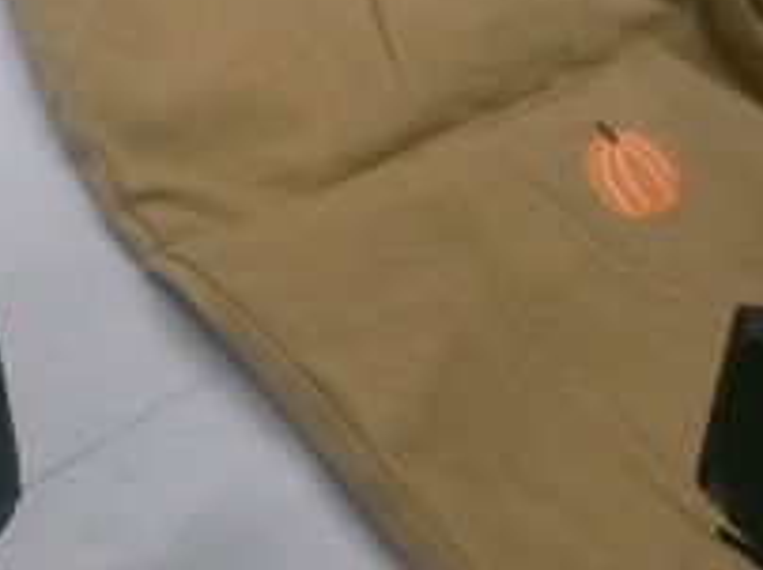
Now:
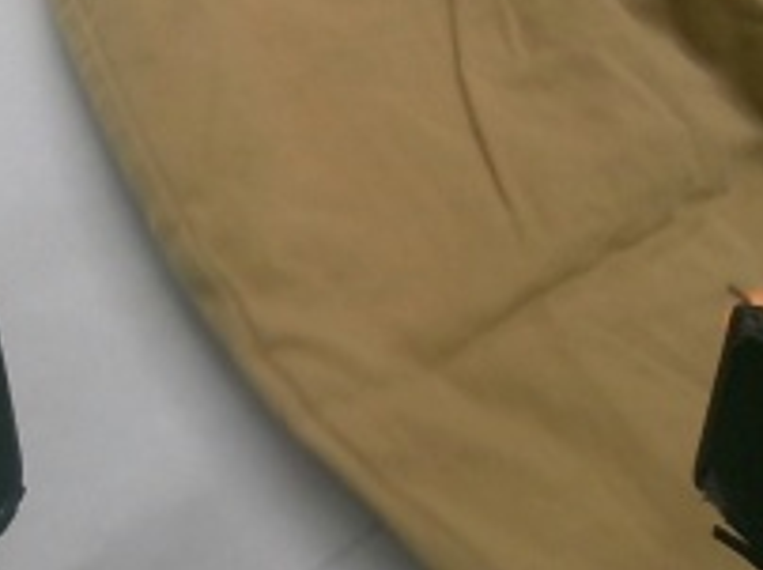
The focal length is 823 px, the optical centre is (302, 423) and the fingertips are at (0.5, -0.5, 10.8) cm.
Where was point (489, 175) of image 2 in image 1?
[381, 39]
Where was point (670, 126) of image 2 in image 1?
out of view
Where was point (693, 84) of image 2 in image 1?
out of view
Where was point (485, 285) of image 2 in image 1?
[365, 129]
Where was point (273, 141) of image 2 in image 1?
[169, 22]
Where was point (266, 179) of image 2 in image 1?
[160, 48]
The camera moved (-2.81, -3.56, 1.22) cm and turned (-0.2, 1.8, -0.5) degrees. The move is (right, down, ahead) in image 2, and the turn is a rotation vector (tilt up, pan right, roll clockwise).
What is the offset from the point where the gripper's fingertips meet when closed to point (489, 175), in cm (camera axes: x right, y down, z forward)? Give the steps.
Match in image 1: (381, 39)
Lens distortion: small
With the camera's turn undone = (381, 39) rotated by (0.2, -1.8, 0.5) degrees = (358, 37)
Parallax in y = 37 - 175 = -138 px
Pixels from centre = 37 - 423 = -386 px
Depth = (focal length * move down - pixels from centre * move ahead) / parallax = (823 * (-3.56) - (-386) * 1.22) / (-138) = (-2929.88 - (-470.92)) / (-138) = -2458.96 / (-138) = 17.8 cm
Right of the camera = (x - centre x) * depth / focal length = (489 - 302) * 17.8 / 823 = 4.0 cm
Down from the camera = (y - centre y) * depth / focal length = (175 - 423) * 17.8 / 823 = -5.4 cm
Offset = (right, down, depth) - fingertips = (4.0, -5.4, 17.8) - (0.5, -0.5, 10.8) = (3.5, -4.9, 7.0) cm
If I closed now, would that point be between the fingertips? no
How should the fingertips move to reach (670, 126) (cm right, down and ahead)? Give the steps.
Match in image 1: out of view, so can't triangulate
Depth by eye ≈ 18.6 cm
Right of the camera = (x - centre x) * depth / focal length = (670 - 302) * 18.6 / 823 = 8.3 cm
Down from the camera = (y - centre y) * depth / focal length = (126 - 423) * 18.6 / 823 = -6.7 cm
Offset = (right, down, depth) - fingertips = (8.3, -6.7, 18.6) - (0.5, -0.5, 10.8) = (7.8, -6.2, 7.8) cm
If I closed now, would that point be between the fingertips? no
